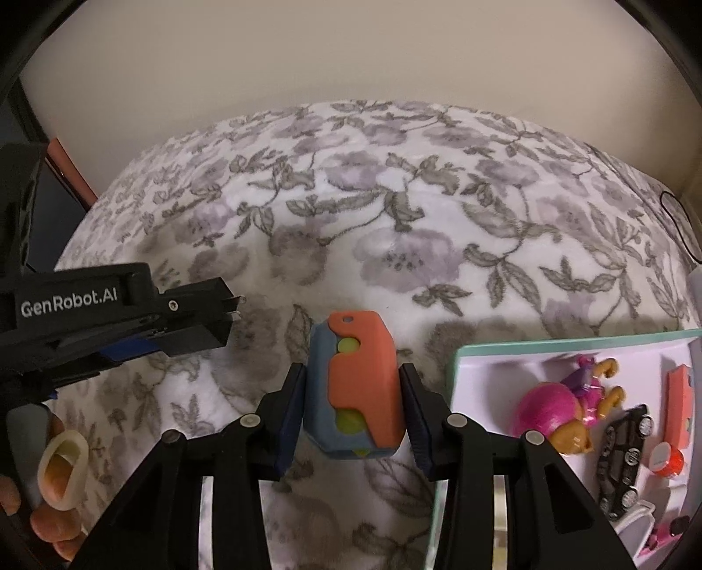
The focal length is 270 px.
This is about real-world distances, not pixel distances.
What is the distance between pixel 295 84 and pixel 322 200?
0.297 metres

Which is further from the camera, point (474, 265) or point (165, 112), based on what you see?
point (165, 112)

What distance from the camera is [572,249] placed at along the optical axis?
15.6cm

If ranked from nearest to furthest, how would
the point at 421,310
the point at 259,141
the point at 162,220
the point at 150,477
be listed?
the point at 150,477 < the point at 421,310 < the point at 162,220 < the point at 259,141

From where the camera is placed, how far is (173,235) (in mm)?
239

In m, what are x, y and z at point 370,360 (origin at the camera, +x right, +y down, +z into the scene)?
(0.009, 0.024, 0.107)

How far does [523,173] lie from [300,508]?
33.0 centimetres

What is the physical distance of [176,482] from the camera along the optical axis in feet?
0.152

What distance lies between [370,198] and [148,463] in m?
0.221

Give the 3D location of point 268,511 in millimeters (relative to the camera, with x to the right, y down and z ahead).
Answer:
(-48, 126, 119)

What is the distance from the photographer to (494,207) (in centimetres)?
19.0

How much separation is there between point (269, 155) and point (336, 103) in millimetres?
154

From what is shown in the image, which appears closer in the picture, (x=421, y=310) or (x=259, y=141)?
(x=421, y=310)

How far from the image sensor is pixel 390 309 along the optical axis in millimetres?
167

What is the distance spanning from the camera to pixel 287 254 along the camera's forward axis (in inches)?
7.96

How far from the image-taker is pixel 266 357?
0.545 ft

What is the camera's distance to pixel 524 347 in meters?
0.114
